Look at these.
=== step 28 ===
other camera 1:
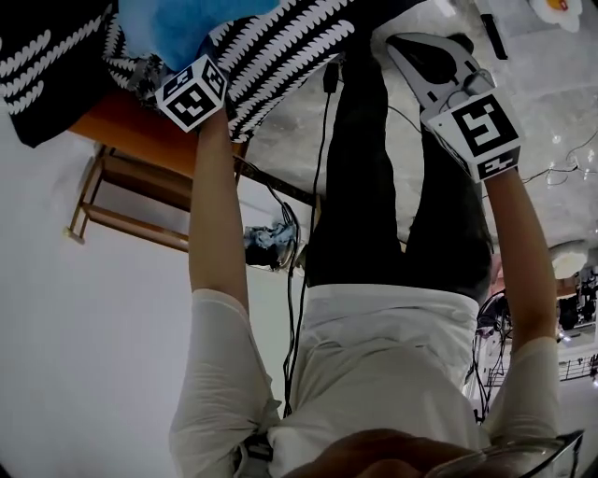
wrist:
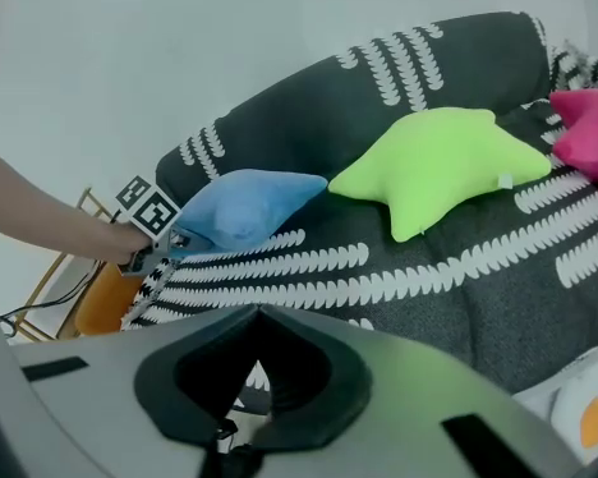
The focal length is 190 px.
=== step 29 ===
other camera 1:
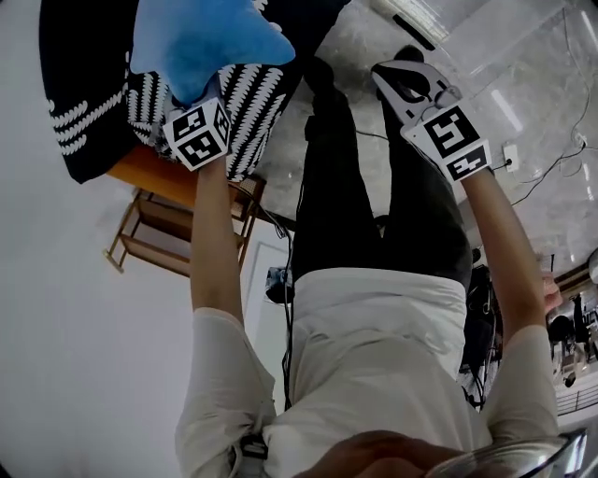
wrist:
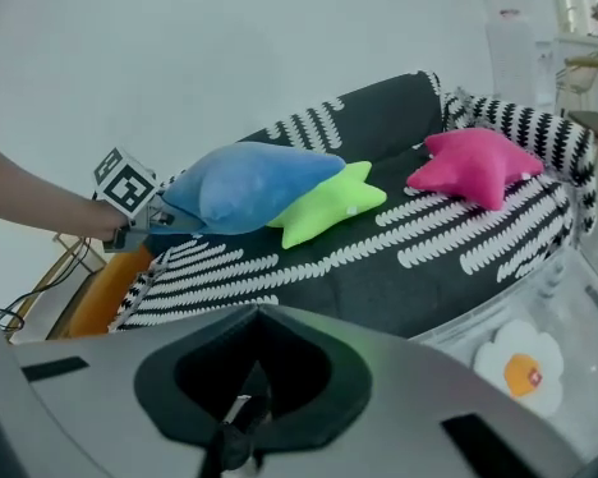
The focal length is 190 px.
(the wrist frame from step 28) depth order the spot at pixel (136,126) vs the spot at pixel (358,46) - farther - the spot at pixel (136,126)
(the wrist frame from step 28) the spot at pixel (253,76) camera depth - 0.441 m
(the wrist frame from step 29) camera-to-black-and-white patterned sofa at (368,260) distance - 0.452 m
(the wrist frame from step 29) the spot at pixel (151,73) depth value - 0.446 m
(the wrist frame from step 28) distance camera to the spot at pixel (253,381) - 0.278 m
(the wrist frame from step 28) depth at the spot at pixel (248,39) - 0.363 m
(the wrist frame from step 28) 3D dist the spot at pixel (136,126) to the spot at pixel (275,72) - 0.589 m
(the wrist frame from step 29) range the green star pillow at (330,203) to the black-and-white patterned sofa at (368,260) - 0.161 m
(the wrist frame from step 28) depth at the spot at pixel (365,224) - 0.380 m
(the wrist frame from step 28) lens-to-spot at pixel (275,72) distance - 0.437 m
